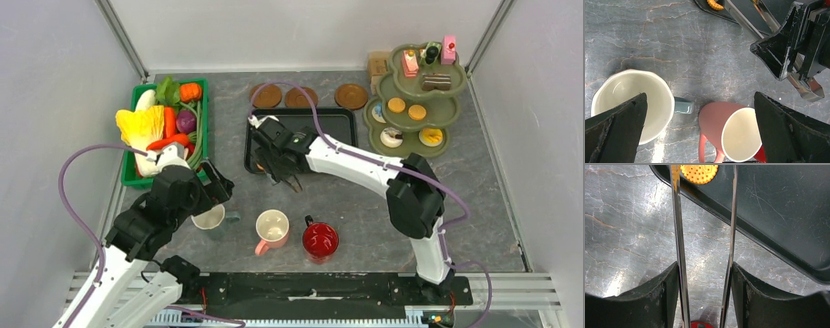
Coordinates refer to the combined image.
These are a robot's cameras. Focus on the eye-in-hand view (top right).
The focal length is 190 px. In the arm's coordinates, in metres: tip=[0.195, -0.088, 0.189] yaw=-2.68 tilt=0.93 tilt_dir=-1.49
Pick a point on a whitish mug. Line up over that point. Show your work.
Whitish mug: pixel (624, 95)
Where the gripper would land: (673, 90)
Gap right in the picture ≈ -0.046 m
Gap up in the picture ≈ -0.018 m
Picture right, in the arm's axes = (cos(yaw), sin(yaw)) = (cos(-2.68), sin(-2.68)) = (-0.895, -0.445)
Picture up, in the arm's axes = (-sin(yaw), cos(yaw)) = (0.445, -0.895)
Move = gap right × picture right + gap up × picture up = -0.046 × (-0.895, -0.445) + (-0.018) × (0.445, -0.895) = (0.033, 0.037) m
New position = tip + move = (0.195, -0.088) + (0.033, 0.037) = (0.228, -0.051) m
Distance to move = √(0.033² + 0.037²) = 0.050 m
Lined up before the move (within 0.02 m)? 0.050 ≥ 0.02, so no
